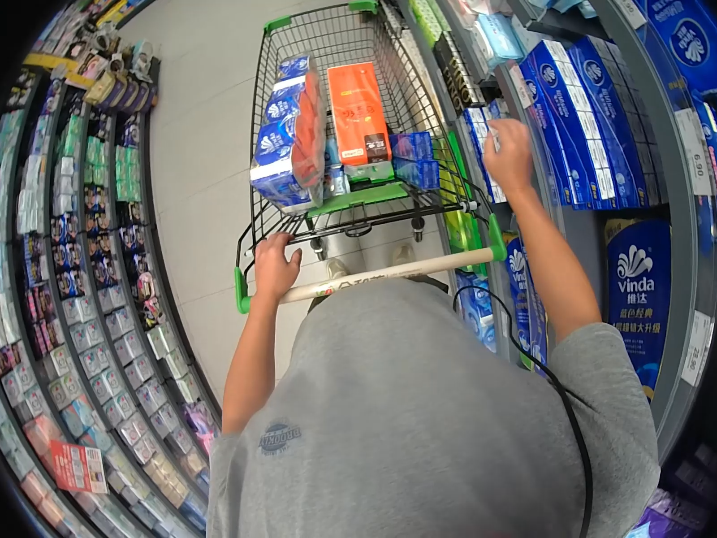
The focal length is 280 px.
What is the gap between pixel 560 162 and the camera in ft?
1.32

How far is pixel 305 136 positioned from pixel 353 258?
2.858 ft

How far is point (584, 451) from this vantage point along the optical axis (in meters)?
0.12

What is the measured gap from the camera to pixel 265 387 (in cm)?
37.5

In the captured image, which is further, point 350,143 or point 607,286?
point 350,143

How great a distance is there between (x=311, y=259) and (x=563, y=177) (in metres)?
1.24

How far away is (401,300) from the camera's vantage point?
0.36 meters

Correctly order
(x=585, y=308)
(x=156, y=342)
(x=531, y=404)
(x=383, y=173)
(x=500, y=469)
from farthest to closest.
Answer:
1. (x=156, y=342)
2. (x=383, y=173)
3. (x=585, y=308)
4. (x=531, y=404)
5. (x=500, y=469)

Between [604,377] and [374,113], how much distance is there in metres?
0.90

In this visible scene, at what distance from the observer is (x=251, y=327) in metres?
0.42

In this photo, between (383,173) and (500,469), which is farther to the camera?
(383,173)

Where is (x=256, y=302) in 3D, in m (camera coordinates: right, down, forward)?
(-0.179, 0.056, 0.457)

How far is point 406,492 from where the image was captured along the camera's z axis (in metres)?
0.14

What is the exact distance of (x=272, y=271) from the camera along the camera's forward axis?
47.3 centimetres

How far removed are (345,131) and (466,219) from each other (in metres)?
0.58

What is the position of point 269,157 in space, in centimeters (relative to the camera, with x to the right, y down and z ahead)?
(-20.5, -25.4, 57.7)

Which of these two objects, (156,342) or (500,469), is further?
(156,342)

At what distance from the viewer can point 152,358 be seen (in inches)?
46.10

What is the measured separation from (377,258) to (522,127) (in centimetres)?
111.9

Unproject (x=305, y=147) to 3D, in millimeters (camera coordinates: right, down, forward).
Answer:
(-141, -313, 660)

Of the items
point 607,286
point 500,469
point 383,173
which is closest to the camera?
point 500,469

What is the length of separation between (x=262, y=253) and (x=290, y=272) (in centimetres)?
6.6

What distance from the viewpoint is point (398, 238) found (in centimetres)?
143.0
